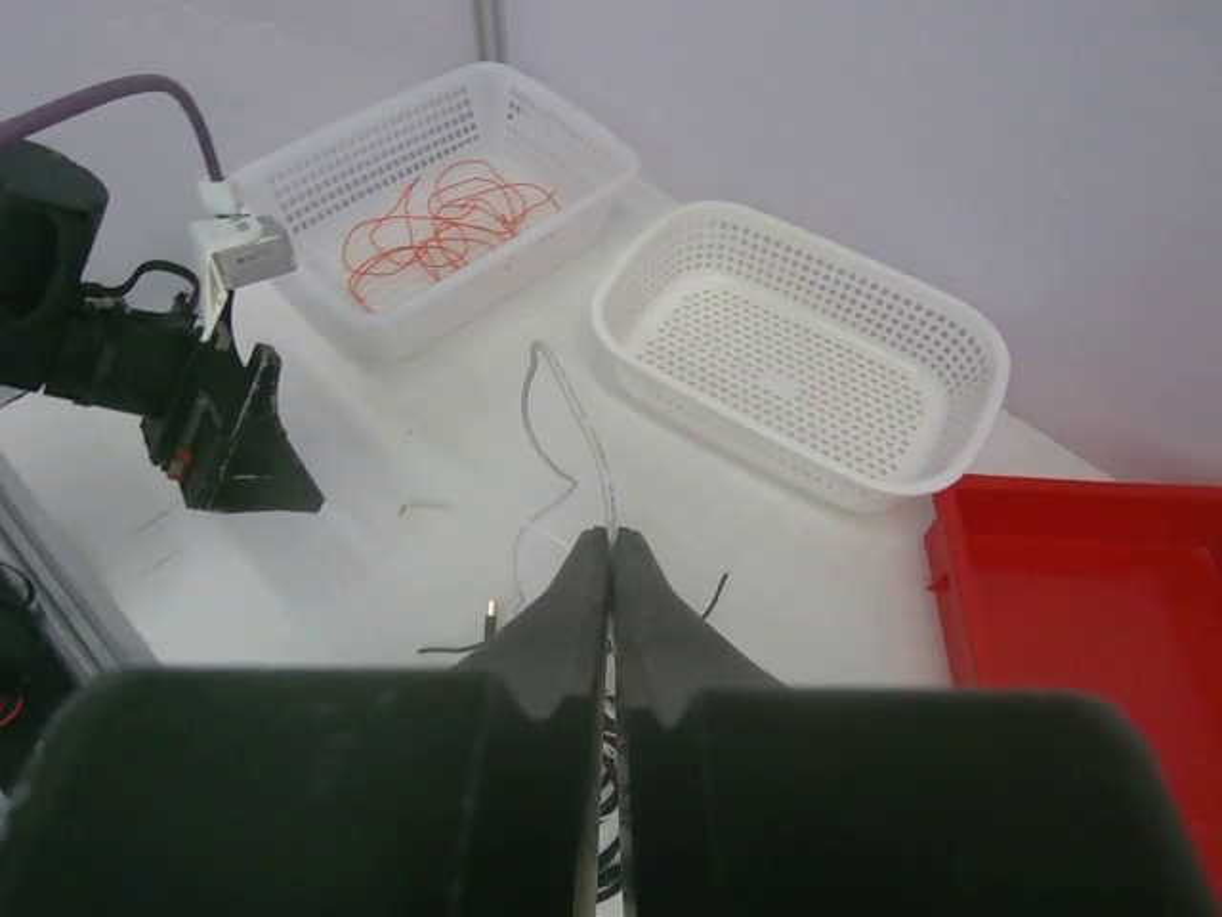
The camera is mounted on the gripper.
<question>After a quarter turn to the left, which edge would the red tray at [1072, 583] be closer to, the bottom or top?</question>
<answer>top</answer>
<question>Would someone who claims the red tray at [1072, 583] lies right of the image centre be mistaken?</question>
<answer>no</answer>
